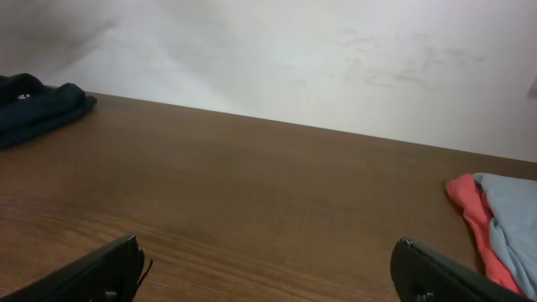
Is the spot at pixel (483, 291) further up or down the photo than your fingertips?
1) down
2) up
1)
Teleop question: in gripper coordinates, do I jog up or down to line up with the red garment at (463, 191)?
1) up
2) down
2)
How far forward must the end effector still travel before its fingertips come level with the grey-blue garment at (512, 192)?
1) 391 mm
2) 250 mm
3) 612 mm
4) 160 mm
2)
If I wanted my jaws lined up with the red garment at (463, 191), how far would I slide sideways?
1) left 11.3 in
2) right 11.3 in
2)
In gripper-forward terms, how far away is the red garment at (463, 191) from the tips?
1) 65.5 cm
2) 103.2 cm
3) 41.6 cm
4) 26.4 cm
4)
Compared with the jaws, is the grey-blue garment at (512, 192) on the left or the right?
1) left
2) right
2)
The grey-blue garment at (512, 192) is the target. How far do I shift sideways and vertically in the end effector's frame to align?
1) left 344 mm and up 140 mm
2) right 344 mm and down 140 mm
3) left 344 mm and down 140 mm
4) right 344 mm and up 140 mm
2)
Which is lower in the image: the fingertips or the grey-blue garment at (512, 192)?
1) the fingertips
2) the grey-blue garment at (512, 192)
1)
